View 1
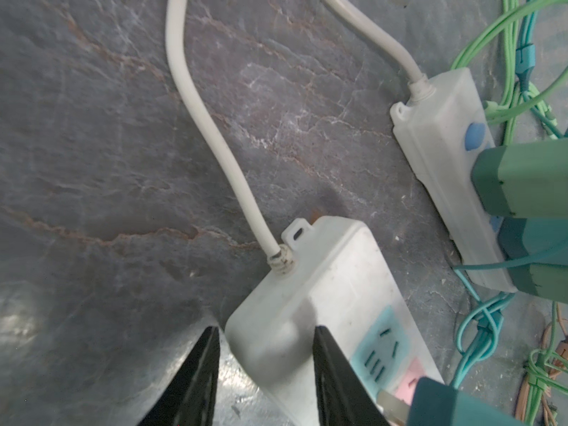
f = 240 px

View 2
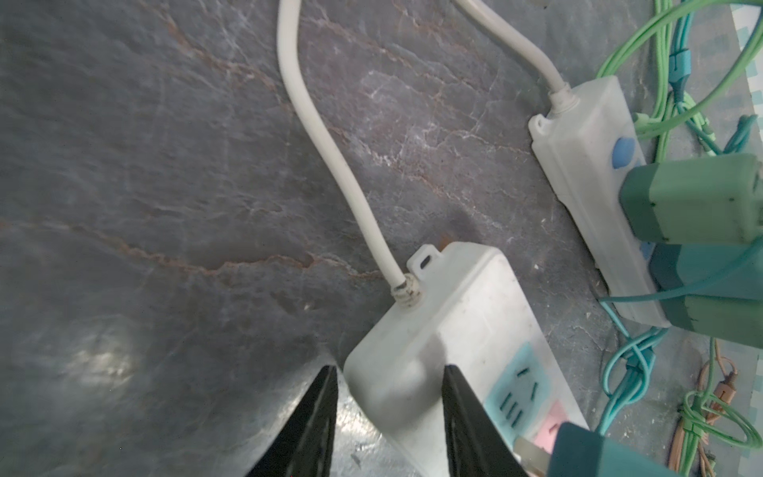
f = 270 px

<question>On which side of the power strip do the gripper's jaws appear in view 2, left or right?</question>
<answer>left</answer>
